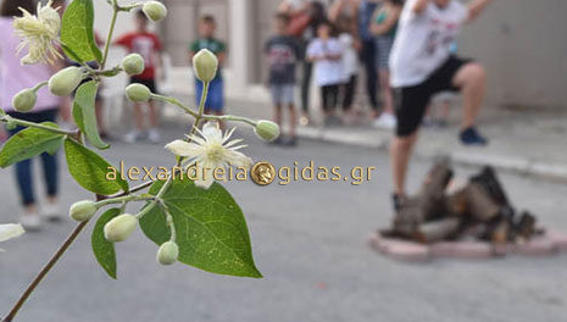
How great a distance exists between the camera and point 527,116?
43.8ft

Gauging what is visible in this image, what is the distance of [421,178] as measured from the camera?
964 centimetres

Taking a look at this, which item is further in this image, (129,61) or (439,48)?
(439,48)

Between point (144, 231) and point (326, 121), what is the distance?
38.6 ft

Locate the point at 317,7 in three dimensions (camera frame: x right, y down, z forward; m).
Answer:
(0.40, -1.80, 12.57)

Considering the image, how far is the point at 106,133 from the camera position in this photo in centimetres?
1217

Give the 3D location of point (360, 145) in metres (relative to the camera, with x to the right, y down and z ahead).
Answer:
(0.83, -0.17, 11.64)

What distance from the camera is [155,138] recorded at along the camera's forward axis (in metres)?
11.6

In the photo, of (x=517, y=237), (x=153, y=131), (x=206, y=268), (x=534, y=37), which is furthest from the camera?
(x=534, y=37)

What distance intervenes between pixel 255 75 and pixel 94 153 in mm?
15214

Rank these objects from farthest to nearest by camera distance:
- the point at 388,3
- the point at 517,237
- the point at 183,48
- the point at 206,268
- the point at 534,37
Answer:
1. the point at 183,48
2. the point at 534,37
3. the point at 388,3
4. the point at 517,237
5. the point at 206,268

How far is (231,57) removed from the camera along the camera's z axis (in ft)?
53.5

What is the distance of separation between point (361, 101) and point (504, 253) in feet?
24.1

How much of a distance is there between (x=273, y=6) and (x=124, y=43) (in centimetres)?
481

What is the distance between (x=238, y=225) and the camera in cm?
99

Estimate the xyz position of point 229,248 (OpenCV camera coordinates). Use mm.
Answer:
(-50, 81, 991)

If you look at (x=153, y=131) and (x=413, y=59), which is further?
(x=153, y=131)

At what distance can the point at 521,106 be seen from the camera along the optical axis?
1430 cm

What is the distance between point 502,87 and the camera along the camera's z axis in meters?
14.5

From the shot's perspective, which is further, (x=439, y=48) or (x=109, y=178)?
(x=439, y=48)

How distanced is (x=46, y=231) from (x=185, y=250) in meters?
6.52

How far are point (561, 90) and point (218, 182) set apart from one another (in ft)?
47.6

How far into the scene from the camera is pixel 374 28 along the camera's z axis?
28.5 ft
